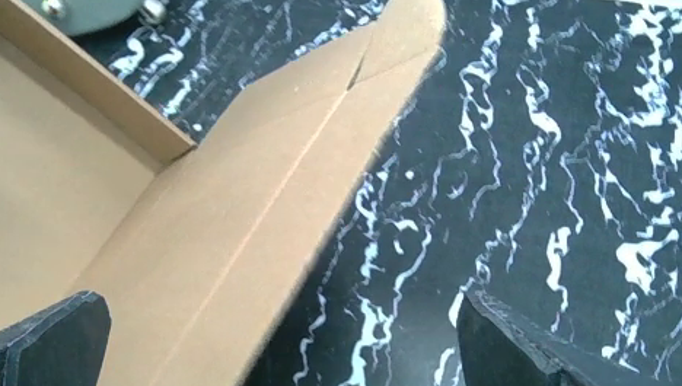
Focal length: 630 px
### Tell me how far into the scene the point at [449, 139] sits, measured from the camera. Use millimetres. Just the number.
521

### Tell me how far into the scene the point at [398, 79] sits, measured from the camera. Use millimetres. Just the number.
254

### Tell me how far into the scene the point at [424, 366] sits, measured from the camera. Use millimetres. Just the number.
405

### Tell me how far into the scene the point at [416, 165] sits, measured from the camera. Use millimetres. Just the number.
506

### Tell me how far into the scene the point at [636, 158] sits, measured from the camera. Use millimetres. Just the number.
496

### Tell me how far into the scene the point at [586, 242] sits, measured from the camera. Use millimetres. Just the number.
453

